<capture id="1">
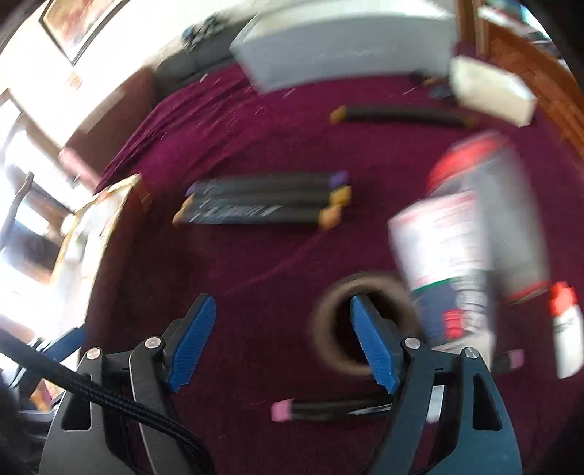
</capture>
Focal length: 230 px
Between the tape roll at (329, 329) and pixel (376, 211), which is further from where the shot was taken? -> Pixel (376, 211)
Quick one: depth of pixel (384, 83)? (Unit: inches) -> Approximately 8.4 inches
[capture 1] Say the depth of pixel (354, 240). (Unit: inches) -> Approximately 5.6 inches
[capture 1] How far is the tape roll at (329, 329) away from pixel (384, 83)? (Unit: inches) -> Approximately 11.4 inches
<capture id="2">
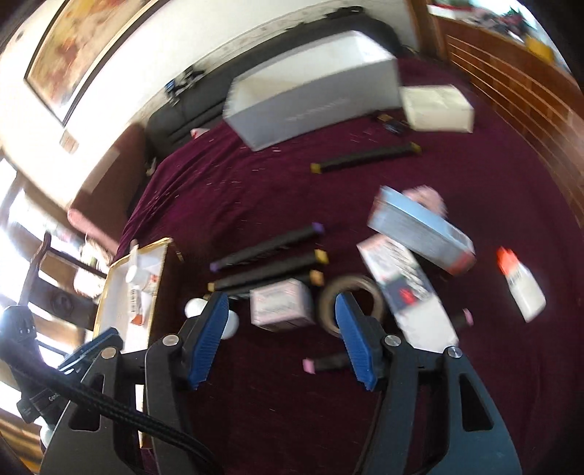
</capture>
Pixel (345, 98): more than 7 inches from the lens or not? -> Yes
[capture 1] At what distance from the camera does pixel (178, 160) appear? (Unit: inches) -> Approximately 10.9 inches
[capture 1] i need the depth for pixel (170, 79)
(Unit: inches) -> Approximately 43.1 inches
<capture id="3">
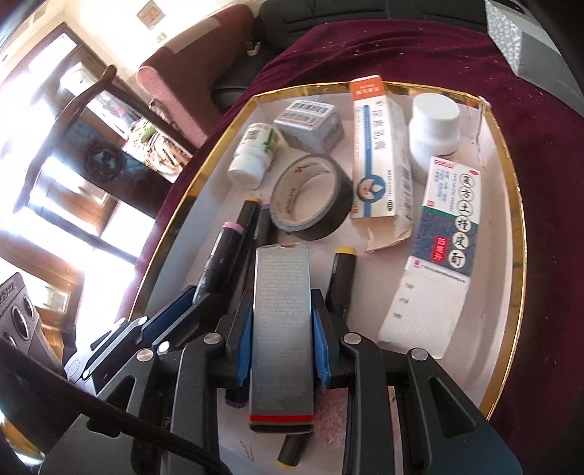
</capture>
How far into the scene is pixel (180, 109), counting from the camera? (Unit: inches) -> Approximately 38.2 inches
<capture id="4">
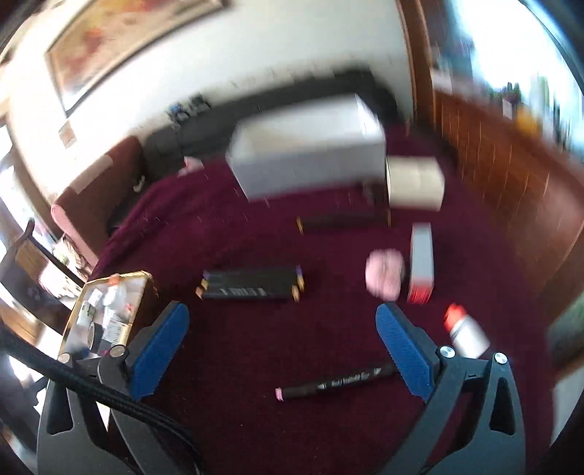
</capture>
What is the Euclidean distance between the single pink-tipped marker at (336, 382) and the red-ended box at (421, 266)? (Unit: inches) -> Approximately 6.4 inches
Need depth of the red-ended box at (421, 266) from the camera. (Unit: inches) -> Approximately 9.0 inches
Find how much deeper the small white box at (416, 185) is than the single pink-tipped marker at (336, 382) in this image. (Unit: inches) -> Approximately 4.8 inches
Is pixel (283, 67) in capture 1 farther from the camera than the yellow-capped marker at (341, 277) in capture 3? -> Yes
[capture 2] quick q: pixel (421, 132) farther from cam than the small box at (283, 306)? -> Yes
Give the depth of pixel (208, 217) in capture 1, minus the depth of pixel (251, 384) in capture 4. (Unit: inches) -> -1.2 inches
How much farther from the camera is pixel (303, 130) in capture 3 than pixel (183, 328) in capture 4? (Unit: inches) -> 2.2 inches
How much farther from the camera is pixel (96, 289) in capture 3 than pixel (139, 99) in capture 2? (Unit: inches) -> 18.6 inches
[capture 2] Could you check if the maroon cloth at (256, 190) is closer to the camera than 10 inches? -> No
